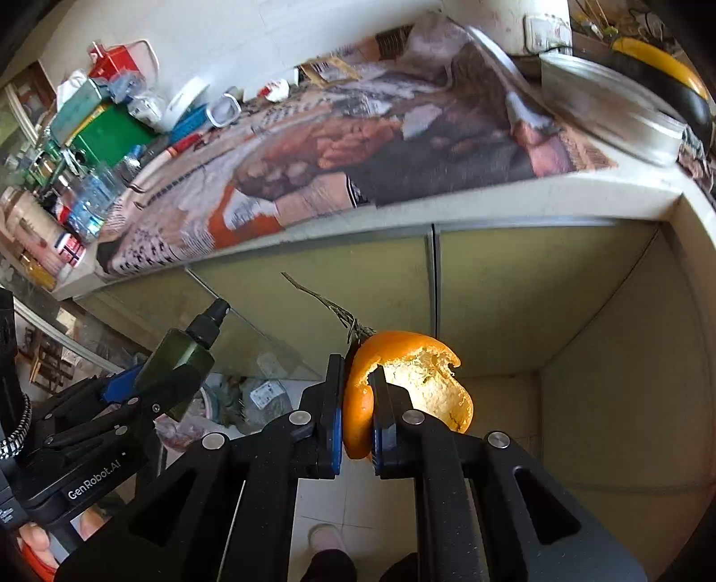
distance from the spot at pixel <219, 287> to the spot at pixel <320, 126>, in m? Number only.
0.268
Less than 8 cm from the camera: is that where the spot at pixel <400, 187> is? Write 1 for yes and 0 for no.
0
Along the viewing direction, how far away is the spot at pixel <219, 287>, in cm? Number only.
38.2
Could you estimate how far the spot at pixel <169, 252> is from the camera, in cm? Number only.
27.3
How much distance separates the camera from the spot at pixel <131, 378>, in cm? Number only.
13.3
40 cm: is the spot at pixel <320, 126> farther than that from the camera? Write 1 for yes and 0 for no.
0
